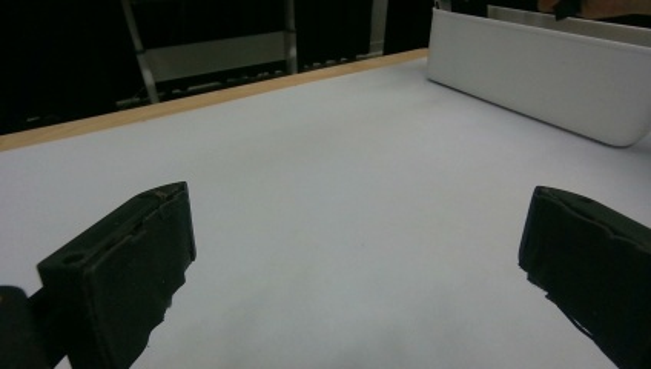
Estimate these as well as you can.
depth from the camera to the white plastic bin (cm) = 32
